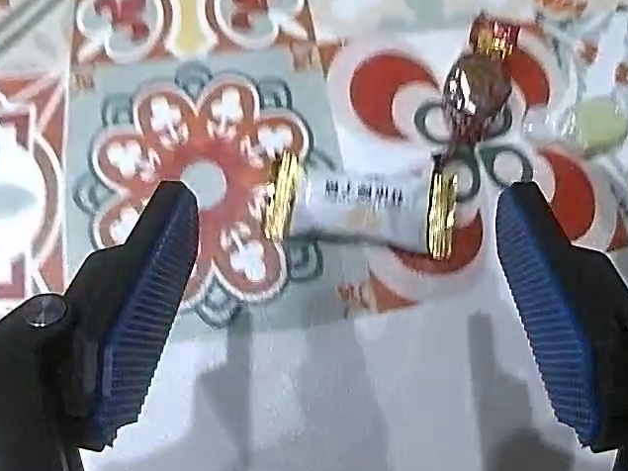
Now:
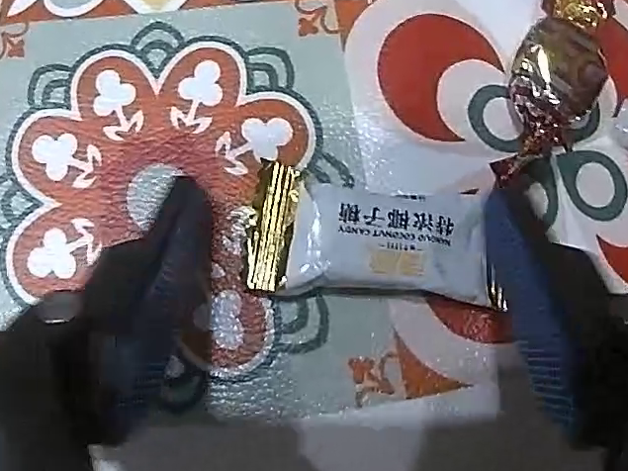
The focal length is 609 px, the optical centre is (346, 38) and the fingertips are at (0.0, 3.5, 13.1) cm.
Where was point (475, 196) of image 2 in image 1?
[419, 176]
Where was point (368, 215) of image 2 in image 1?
[344, 189]
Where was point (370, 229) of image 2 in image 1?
[345, 198]
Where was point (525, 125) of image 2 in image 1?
[453, 127]
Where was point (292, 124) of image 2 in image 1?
[292, 131]
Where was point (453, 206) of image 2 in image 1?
[404, 183]
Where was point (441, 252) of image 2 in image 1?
[394, 213]
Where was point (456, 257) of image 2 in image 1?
[405, 217]
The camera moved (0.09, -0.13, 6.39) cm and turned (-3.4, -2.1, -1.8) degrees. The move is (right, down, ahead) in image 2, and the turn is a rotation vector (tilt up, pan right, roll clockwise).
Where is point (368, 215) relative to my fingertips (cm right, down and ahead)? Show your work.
In image 1: (344, 189)
Lens distortion: small
Corrected for the turn = (344, 189) rotated by (3.4, 2.1, 1.8) degrees = (362, 151)
Disparity in y = 151 - 215 = -64 px
Pixels from centre = 151 - 38 = 113 px
Depth = (focal length * move down - pixels from centre * move ahead) / disparity = (609 * (-0.13) - 113 * 6.39) / (-64) = (-79.17 - 722.07) / (-64) = -801.24 / (-64) = 12.5 cm
Right of the camera = (x - centre x) * depth / focal length = (368 - 346) * 12.5 / 609 = 0.5 cm
Down from the camera = (y - centre y) * depth / focal length = (215 - 38) * 12.5 / 609 = 3.6 cm
Offset = (right, down, depth) - fingertips = (0.5, 3.6, 12.5) - (0.0, 3.5, 13.1) = (0.5, 0.1, -0.6) cm
Between the fingers? yes
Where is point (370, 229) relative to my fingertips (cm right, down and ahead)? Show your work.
In image 1: (345, 198)
Lens distortion: small
Corrected for the turn = (345, 198) rotated by (3.4, 2.1, 1.8) degrees = (363, 160)
Disparity in y = 160 - 229 = -69 px
Pixels from centre = 160 - 38 = 122 px
Depth = (focal length * move down - pixels from centre * move ahead) / disparity = (609 * (-0.13) - 122 * 6.39) / (-69) = (-79.17 - 779.58) / (-69) = -858.75 / (-69) = 12.4 cm
Right of the camera = (x - centre x) * depth / focal length = (370 - 346) * 12.4 / 609 = 0.5 cm
Down from the camera = (y - centre y) * depth / focal length = (229 - 38) * 12.4 / 609 = 3.9 cm
Offset = (right, down, depth) - fingertips = (0.5, 3.9, 12.4) - (0.0, 3.5, 13.1) = (0.5, 0.4, -0.7) cm
Between the fingers? yes
